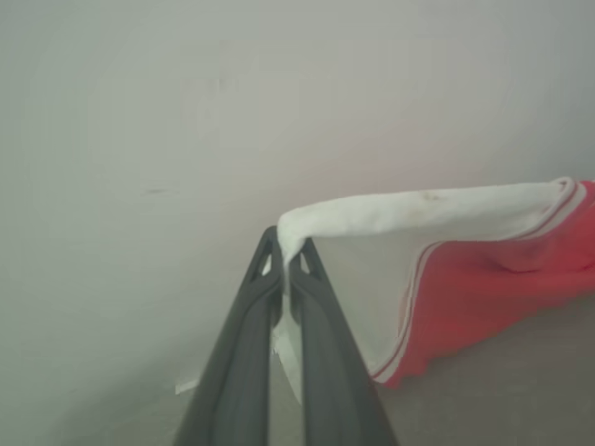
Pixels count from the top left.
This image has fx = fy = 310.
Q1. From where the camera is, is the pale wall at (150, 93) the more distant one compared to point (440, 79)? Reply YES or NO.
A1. NO

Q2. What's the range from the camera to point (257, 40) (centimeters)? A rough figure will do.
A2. 31

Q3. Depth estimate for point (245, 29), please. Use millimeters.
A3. 300

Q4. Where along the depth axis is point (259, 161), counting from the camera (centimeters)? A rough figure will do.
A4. 37

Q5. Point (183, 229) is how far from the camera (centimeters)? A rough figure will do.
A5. 39

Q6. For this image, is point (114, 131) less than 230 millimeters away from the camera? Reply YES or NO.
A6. NO

